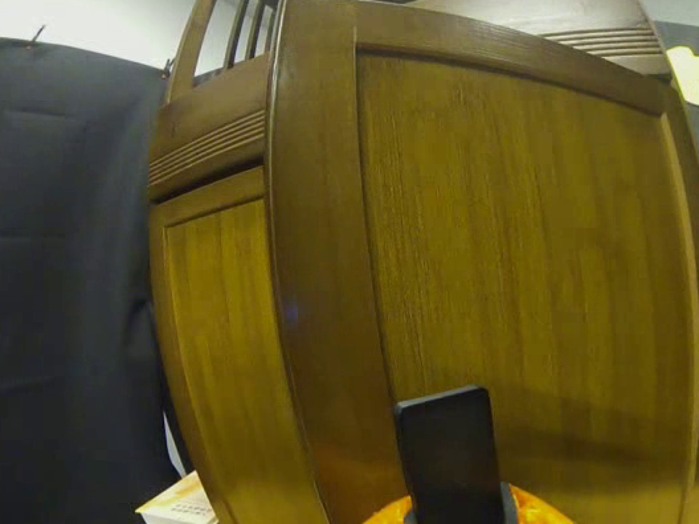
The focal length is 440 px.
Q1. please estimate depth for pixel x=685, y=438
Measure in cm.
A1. That's 20.6 cm.

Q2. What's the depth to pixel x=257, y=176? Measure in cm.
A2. Maybe 40.2 cm.

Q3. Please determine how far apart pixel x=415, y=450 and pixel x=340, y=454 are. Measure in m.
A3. They're about 0.050 m apart.

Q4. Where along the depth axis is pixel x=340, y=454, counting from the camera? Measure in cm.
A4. About 15.5 cm.

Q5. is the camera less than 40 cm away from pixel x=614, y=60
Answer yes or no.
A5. Yes

